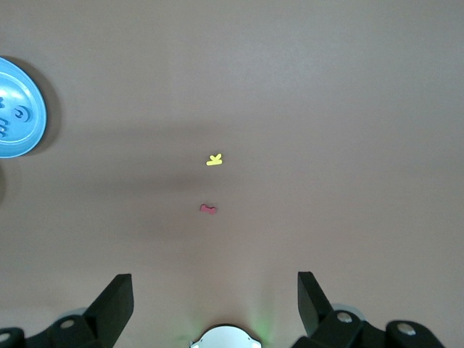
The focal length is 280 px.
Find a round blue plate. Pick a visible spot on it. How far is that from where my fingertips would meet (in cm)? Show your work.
Where the fingertips would meet: pixel (215, 277), depth ≈ 16.4 cm
Round blue plate: pixel (23, 112), depth ≈ 56.0 cm
Ahead = object depth - fingertip depth = 56.0 - 16.4 = 39.6 cm
Right of the fingertips ≈ -41.3 cm
Down from the fingertips ≈ -18.6 cm
Straight-line distance = √(ahead² + right² + down²) = √(39.6² + (-41.3)² + (-18.6)²) = 60.2 cm
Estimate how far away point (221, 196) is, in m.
0.63
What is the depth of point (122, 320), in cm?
13.6
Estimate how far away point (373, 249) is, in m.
0.68
